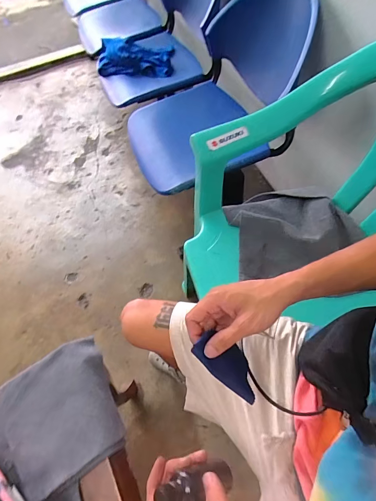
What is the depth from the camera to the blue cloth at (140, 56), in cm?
131.8
